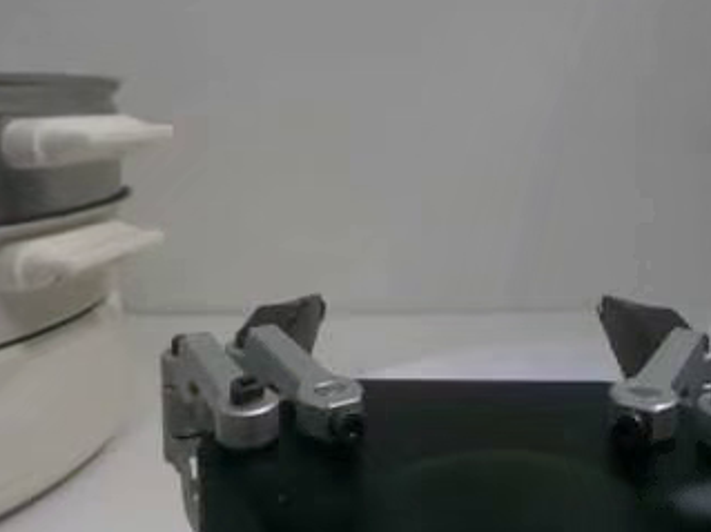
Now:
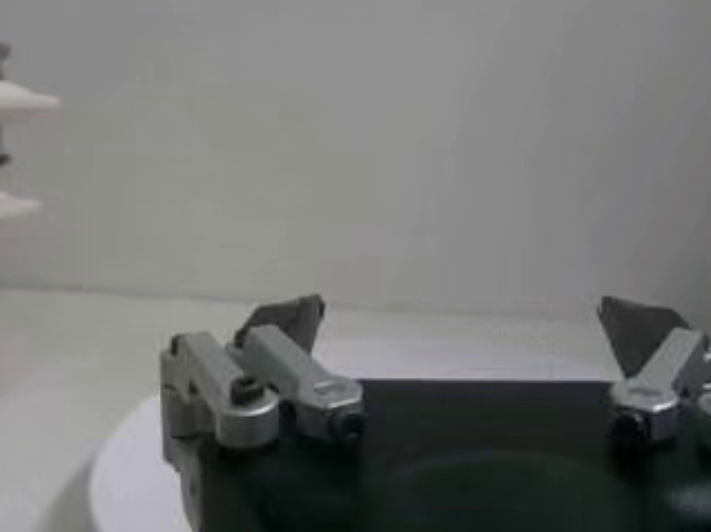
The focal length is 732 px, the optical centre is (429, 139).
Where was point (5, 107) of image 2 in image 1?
[122, 141]
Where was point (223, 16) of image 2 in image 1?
[315, 26]
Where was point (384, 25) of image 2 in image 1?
[478, 17]
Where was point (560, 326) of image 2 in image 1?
[695, 313]
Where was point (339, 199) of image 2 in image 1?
[449, 200]
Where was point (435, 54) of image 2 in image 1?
[534, 41]
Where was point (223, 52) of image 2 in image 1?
[319, 62]
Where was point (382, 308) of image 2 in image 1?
[503, 308]
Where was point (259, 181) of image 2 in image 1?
[367, 189]
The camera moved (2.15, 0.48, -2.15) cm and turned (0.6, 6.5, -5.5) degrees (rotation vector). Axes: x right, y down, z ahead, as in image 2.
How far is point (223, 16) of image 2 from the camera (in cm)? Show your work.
Match in image 1: (315, 26)
Lens distortion: small
With the camera's turn undone = (315, 26) rotated by (-0.6, -6.5, 5.5) degrees = (240, 17)
Parallax in x = 240 − 223 = 17 px
Pixels from centre = 240 − 429 = -189 px
Depth = (focal length × move right − pixels from centre × move ahead) ÷ parallax = (732 × 2.15 − (-189) × (-2.15)) ÷ 17 = (1573.8 − 406.35) ÷ 17 = 1167.45 ÷ 17 = 68.7 cm
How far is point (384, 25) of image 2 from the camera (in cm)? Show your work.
Match in image 1: (478, 17)
Lens distortion: small
With the camera's turn undone = (478, 17) rotated by (-0.6, -6.5, 5.5) degrees = (406, 26)
Parallax in x = 406 − 384 = 22 px
Pixels from centre = 406 − 429 = -23 px
Depth = (focal length × move right − pixels from centre × move ahead) ÷ parallax = (732 × 2.15 − (-23) × (-2.15)) ÷ 22 = (1573.8 − 49.45) ÷ 22 = 1524.35 ÷ 22 = 69.3 cm
